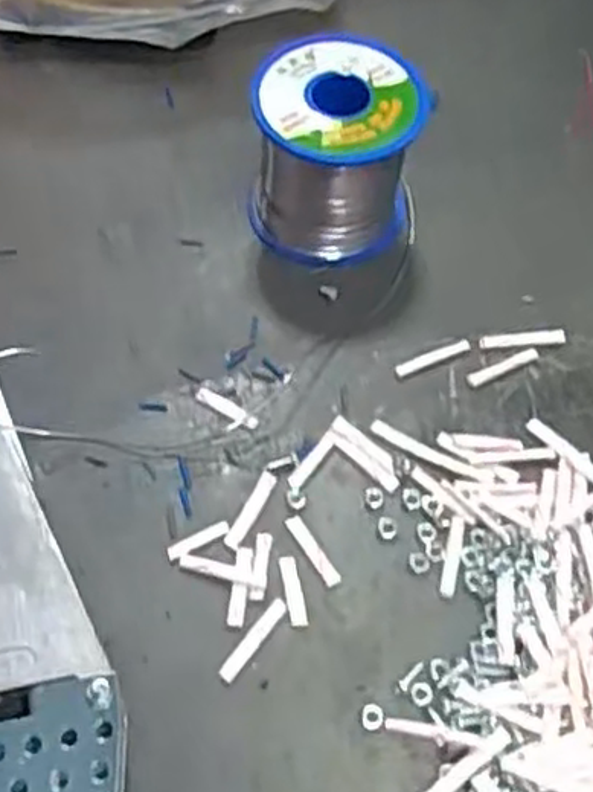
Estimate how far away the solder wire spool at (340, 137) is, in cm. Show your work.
Edges: (342, 34), (340, 269)
True size ≈ 9.5 cm
Size in the image = √((342 − 340)² + (269 − 34)²) = 235 px
Focal length ≈ 950 px
Distance from the camera = focal length × true size ÷ size in the image = 950 × 9.5 ÷ 235 = 38.4 cm
